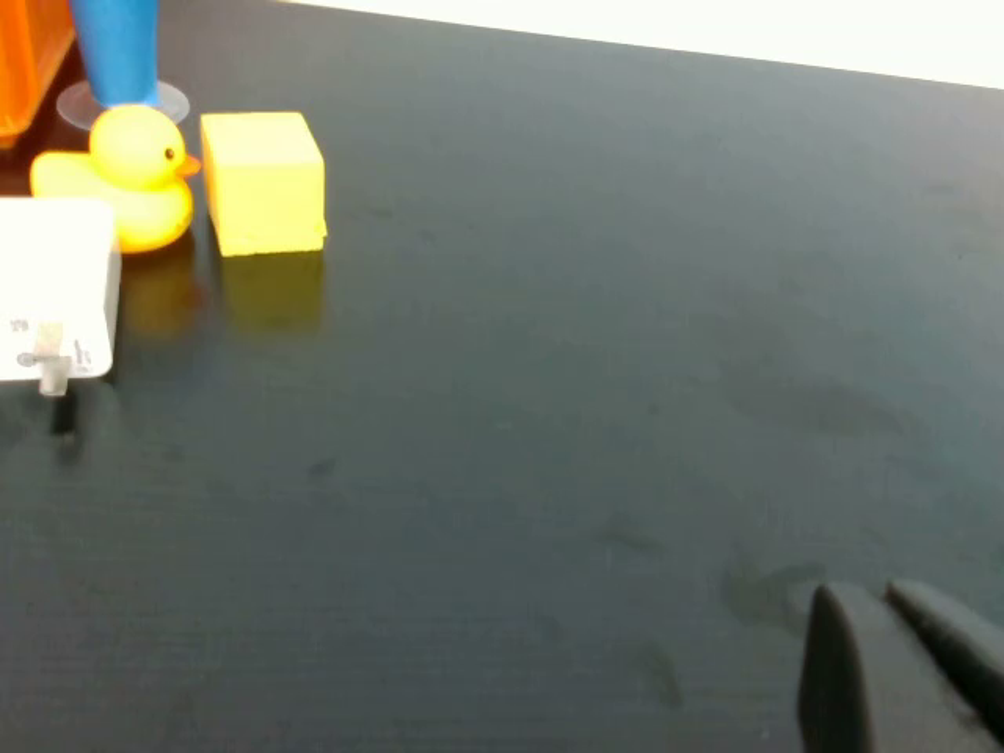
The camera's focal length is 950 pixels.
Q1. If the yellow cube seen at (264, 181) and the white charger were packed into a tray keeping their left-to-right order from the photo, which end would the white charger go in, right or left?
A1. left

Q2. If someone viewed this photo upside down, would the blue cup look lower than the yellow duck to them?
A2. yes

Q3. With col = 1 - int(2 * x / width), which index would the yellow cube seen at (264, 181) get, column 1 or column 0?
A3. column 1

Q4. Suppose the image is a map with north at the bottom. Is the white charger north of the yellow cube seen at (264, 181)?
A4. yes

